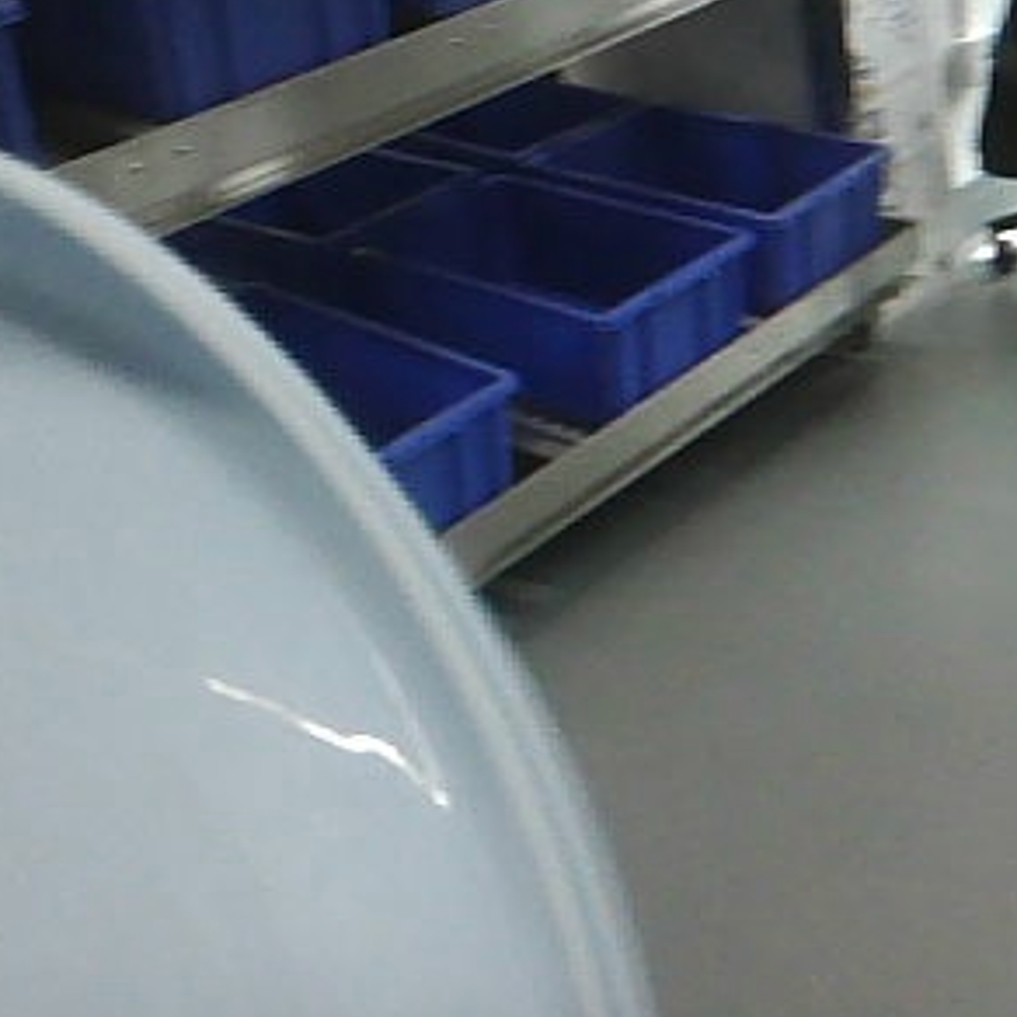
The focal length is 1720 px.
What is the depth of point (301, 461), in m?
0.143
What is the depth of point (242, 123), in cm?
167.7
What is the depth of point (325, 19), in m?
1.731
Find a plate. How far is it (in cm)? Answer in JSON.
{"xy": [43, 778], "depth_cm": 17.8}
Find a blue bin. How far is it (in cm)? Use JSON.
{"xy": [632, 318], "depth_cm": 208.8}
